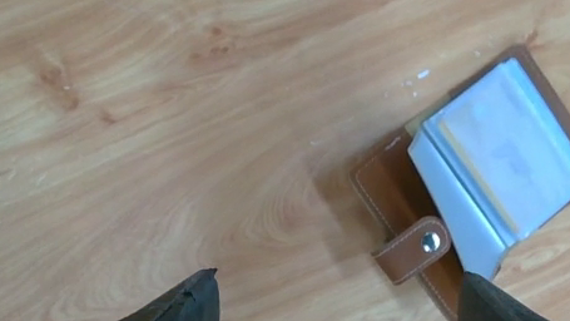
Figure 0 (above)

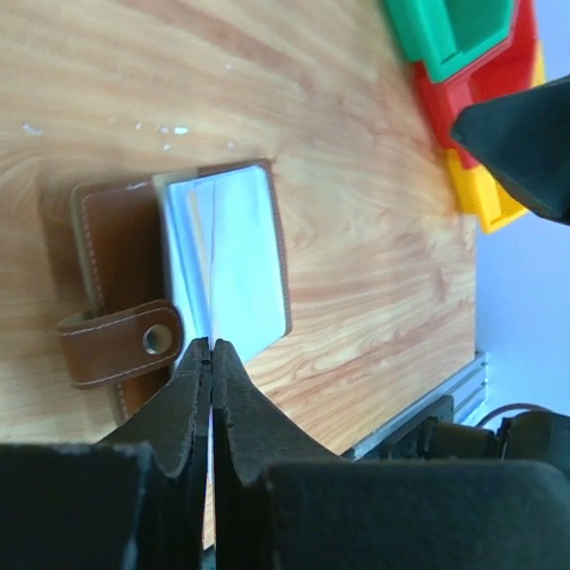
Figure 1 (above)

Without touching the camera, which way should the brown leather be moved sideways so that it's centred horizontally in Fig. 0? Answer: left
